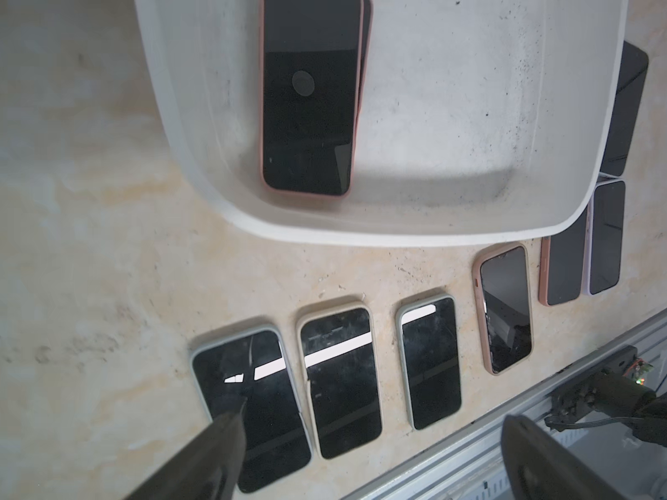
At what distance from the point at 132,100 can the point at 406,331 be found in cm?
28.8

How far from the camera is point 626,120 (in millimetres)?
341

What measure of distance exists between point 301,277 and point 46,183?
0.178 m

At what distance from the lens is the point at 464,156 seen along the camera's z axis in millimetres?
282

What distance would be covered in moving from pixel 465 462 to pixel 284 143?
42.0 centimetres

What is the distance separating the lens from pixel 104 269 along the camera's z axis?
8.63 inches

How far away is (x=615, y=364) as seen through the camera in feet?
1.308

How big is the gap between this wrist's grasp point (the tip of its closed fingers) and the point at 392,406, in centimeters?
25.0

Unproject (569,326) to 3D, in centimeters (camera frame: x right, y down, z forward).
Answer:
(34.9, 10.5, 37.4)

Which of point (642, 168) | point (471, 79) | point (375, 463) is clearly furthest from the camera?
point (642, 168)

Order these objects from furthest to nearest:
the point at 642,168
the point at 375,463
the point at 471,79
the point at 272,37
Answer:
the point at 642,168 → the point at 375,463 → the point at 471,79 → the point at 272,37

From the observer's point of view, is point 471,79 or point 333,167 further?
point 471,79

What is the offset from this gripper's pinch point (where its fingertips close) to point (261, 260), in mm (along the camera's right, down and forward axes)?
(-70, -45, 155)

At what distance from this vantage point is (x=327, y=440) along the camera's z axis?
280mm

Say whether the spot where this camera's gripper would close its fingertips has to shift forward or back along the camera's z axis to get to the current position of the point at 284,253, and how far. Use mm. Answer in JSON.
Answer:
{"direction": "forward", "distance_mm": 159}

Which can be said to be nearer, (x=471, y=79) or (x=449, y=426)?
(x=471, y=79)

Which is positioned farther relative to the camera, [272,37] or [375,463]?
[375,463]

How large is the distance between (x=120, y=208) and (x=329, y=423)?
0.248 meters

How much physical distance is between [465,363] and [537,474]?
297 millimetres

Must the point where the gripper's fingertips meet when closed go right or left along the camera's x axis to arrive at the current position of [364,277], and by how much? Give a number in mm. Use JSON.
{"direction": "right", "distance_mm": 23}

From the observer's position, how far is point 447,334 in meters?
0.301

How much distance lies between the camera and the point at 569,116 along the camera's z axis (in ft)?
0.853

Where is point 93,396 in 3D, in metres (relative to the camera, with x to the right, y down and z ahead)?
(-0.180, 0.104, 0.227)

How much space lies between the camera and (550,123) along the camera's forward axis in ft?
0.911

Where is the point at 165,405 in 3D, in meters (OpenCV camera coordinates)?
(-0.137, 0.120, 0.241)

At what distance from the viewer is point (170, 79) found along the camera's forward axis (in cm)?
14.7

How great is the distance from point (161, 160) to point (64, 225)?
0.073 metres
